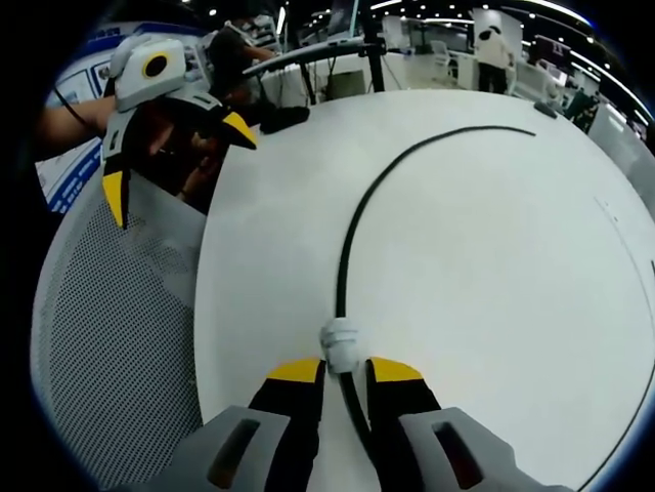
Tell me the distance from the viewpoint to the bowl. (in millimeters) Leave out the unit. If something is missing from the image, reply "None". None
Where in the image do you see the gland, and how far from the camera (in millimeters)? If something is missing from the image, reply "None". (341, 345), 115 mm
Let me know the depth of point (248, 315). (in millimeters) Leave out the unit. 155
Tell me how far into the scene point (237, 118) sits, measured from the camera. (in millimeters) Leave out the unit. 172
